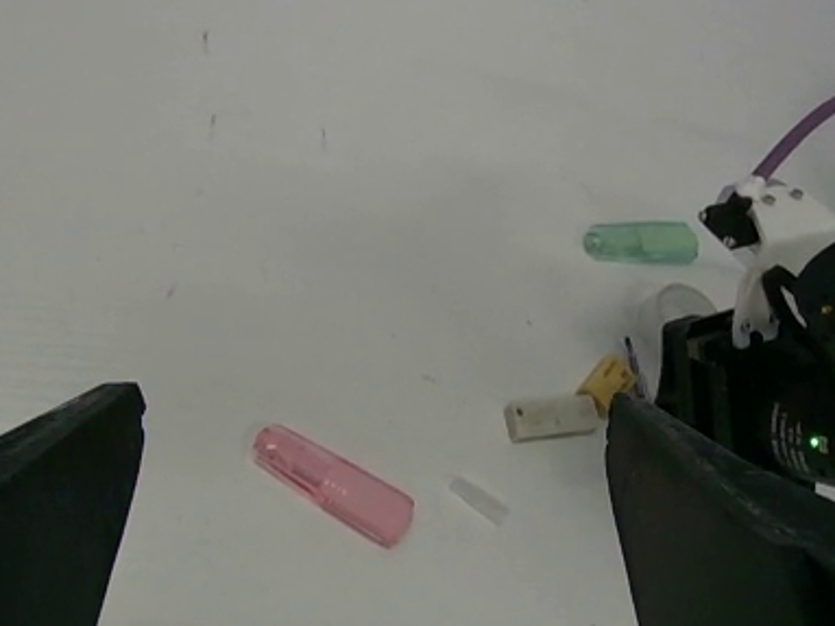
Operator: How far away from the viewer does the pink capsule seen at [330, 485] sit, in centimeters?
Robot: 41.0 cm
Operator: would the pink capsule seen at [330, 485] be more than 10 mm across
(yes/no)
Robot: yes
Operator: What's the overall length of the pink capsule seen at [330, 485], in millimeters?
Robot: 86 mm
